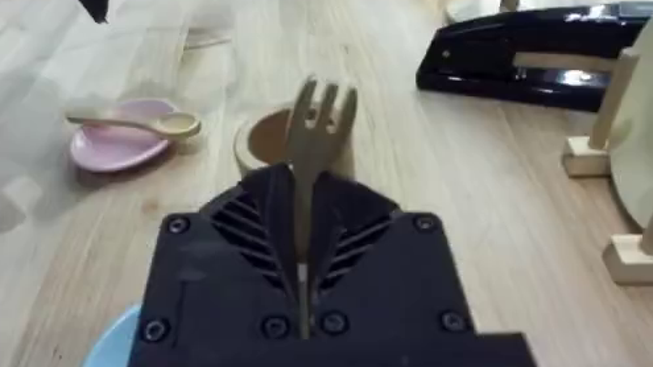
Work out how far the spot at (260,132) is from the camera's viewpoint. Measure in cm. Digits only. 24.6
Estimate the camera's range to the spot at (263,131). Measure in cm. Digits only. 24.6
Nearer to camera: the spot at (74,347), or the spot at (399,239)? spot at (399,239)
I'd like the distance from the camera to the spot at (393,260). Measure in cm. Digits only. 13.1
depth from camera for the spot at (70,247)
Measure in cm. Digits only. 27.3
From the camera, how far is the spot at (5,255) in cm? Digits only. 27.4
